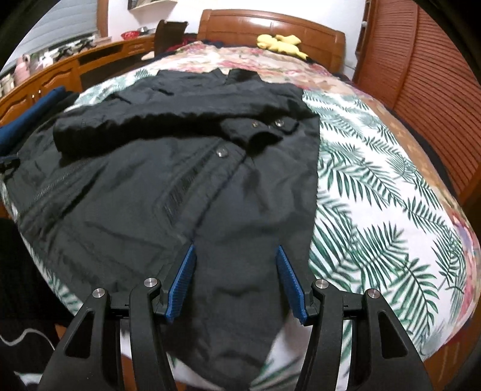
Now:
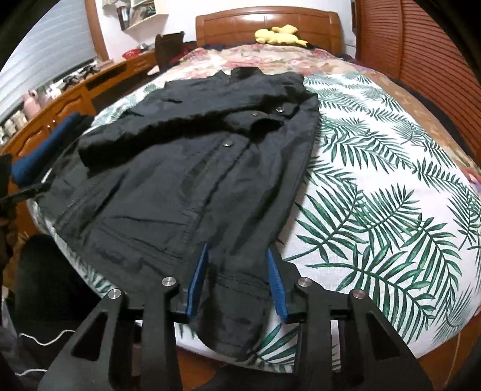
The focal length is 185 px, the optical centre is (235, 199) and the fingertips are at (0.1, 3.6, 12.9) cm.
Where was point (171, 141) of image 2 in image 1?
[158, 138]
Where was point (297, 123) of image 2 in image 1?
[297, 141]
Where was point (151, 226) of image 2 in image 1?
[128, 243]
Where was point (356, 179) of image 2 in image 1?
[351, 213]
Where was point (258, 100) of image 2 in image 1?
[259, 109]
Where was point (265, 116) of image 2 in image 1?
[265, 128]
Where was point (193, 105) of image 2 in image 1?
[187, 101]
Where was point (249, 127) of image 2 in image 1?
[248, 139]
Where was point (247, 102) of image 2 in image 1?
[248, 110]
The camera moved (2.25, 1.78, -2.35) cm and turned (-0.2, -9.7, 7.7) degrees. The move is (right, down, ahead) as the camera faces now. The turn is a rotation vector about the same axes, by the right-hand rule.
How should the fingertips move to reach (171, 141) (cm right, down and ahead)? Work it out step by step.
Same point in image 1: (158, 138)
Lens distortion: too large to triangulate
Depth ≈ 24.8 cm
Right of the camera ≈ -9.2 cm
Down from the camera ≈ -8.5 cm
Offset = (right, down, depth) - fingertips = (-9.2, -8.5, 24.8) - (0.1, 3.6, 12.9) = (-9.3, -12.1, 11.9) cm
Between the fingers? no
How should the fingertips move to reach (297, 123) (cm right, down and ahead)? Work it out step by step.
Same point in image 1: (297, 141)
Lens distortion: too large to triangulate
Depth ≈ 25.2 cm
Right of the camera ≈ 9.5 cm
Down from the camera ≈ -11.6 cm
Offset = (right, down, depth) - fingertips = (9.5, -11.6, 25.2) - (0.1, 3.6, 12.9) = (9.4, -15.2, 12.3) cm
Between the fingers? no
